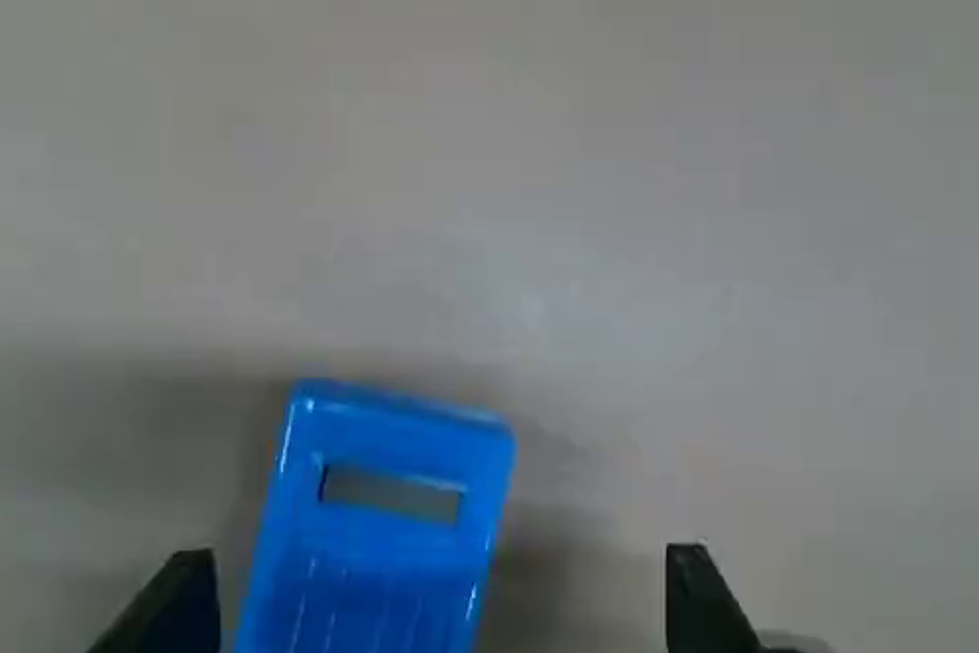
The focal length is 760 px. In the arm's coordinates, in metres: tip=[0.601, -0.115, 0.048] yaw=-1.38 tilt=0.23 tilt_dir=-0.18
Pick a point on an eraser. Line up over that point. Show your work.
Eraser: pixel (366, 589)
Going straight down, the gripper lands at: (447, 545)
Offset right in the image ~ -0.017 m
Offset up in the image ~ -0.009 m
Image right, in the arm's axes = (cos(yaw), sin(yaw)) = (cos(-1.38), sin(-1.38)) = (0.190, -0.982)
Image up, in the arm's axes = (-sin(yaw), cos(yaw)) = (0.982, 0.190)
Move = offset right * image right + offset up * image up = -0.017 * (0.190, -0.982) + (-0.009) * (0.982, 0.190) = (-0.012, 0.015) m
Goal = tip + move = (0.601, -0.115) + (-0.012, 0.015) = (0.589, -0.100) m
Length of the move = sqrt((-0.012)**2 + 0.015**2) = 0.019 m
Lined up before the move (within 0.02 m)? 0.019 < 0.02, so yes
